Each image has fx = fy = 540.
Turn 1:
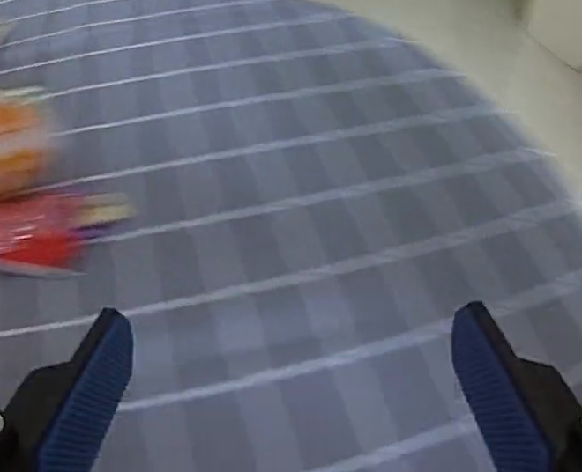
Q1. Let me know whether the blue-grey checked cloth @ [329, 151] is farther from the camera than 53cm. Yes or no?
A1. no

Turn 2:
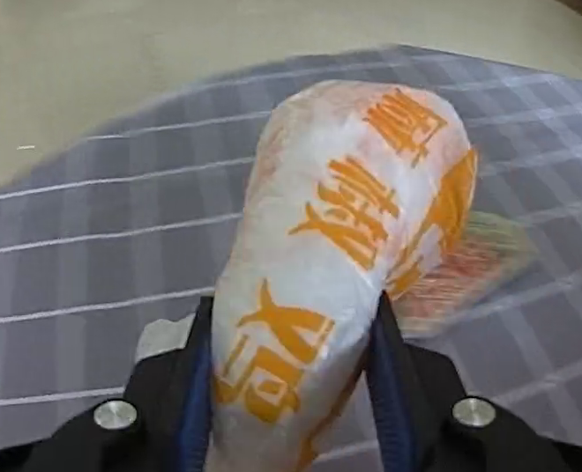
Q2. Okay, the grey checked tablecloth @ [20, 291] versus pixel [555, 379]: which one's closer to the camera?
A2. pixel [555, 379]

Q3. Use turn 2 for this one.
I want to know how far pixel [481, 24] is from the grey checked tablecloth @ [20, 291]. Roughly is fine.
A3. roughly 210cm

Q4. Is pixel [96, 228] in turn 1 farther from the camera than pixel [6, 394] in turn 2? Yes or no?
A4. yes

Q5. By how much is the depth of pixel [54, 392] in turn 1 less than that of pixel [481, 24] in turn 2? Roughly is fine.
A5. 183cm

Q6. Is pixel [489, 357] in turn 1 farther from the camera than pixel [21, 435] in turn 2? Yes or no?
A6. no

